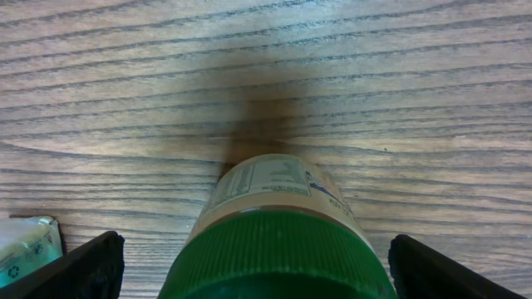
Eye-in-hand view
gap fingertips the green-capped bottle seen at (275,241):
3 cm
